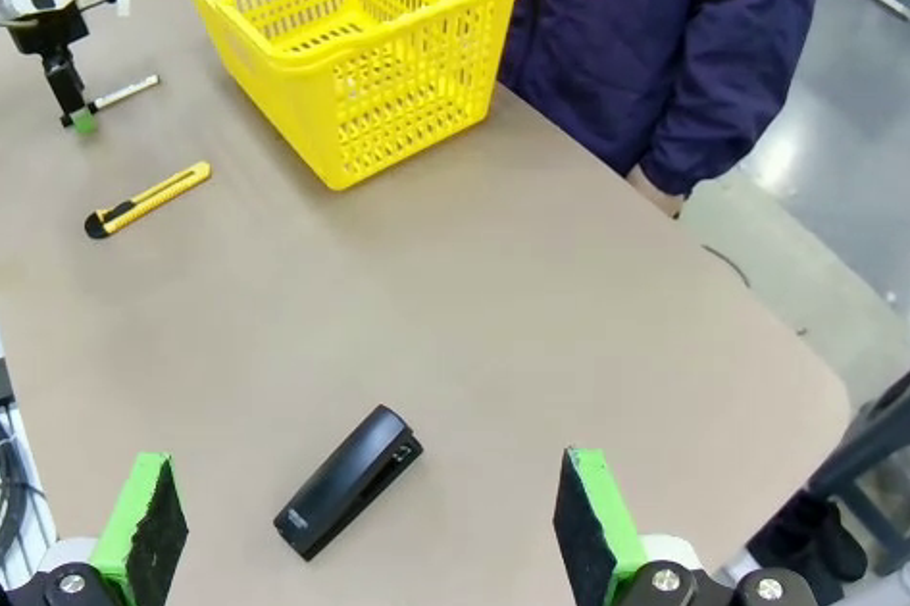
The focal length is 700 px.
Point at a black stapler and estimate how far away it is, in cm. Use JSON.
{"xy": [383, 445], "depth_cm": 45.5}
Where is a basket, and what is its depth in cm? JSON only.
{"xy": [353, 6], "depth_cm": 86.2}
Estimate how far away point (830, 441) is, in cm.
44.9
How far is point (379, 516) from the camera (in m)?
0.471
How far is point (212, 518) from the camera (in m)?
0.483
